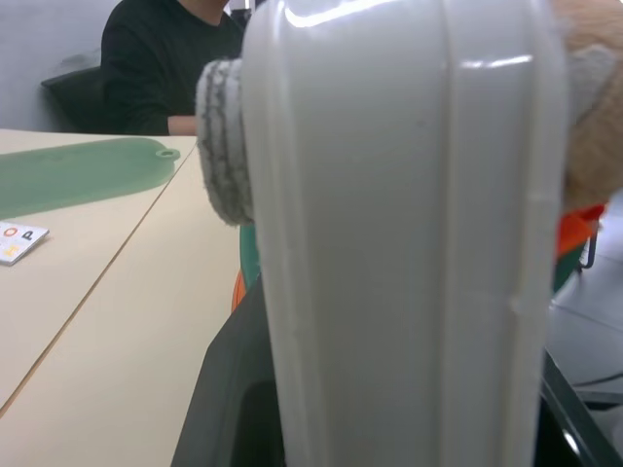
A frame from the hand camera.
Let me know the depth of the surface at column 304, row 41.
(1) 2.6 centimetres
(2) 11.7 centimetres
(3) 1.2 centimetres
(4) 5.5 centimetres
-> 4
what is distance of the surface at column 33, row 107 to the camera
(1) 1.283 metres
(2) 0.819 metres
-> 2
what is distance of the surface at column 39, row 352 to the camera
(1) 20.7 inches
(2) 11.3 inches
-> 2
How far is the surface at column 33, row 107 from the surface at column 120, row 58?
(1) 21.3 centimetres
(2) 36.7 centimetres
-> 1
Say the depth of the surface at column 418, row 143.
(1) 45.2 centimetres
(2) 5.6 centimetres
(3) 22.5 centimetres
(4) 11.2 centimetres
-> 2
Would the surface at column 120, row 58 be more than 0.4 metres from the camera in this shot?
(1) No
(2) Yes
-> 2
